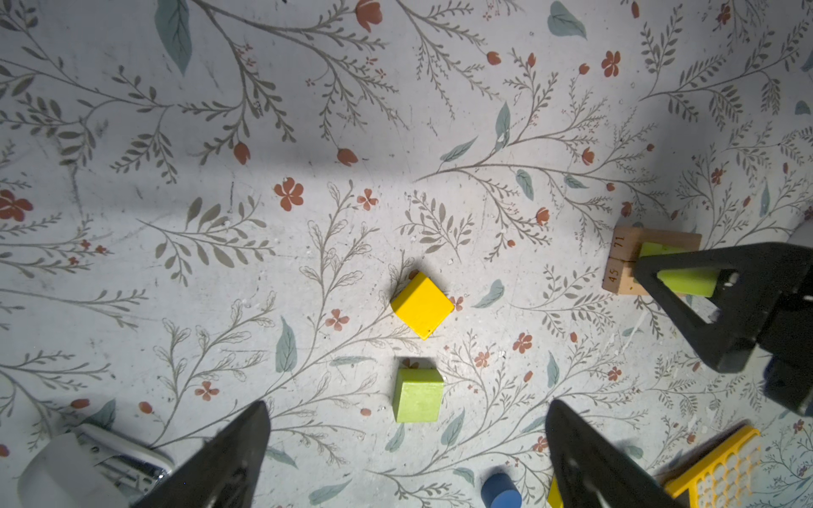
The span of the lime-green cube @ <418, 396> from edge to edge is 3.4 cm.
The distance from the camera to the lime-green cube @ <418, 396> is 19.6 cm.
